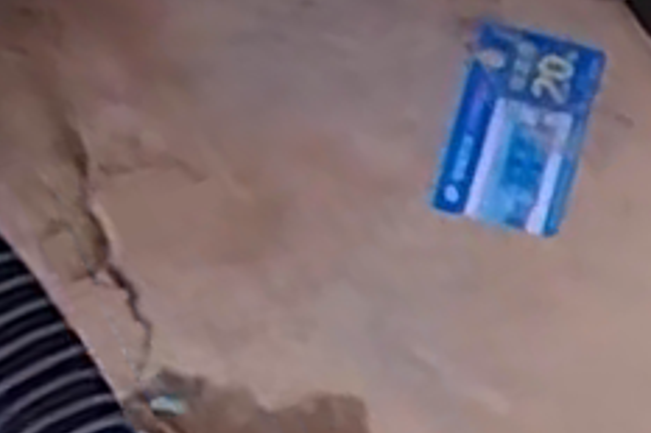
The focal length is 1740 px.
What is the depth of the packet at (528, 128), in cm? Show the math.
Opposite edges: (543, 32), (492, 225)
Physical size: about 8.2 cm
Size in pixels = sqrt((543 - 492)^2 + (225 - 32)^2) = 200 px
Distance = focal length * physical size / size in pixels = 1740 * 8.2 / 200 = 71.3 cm
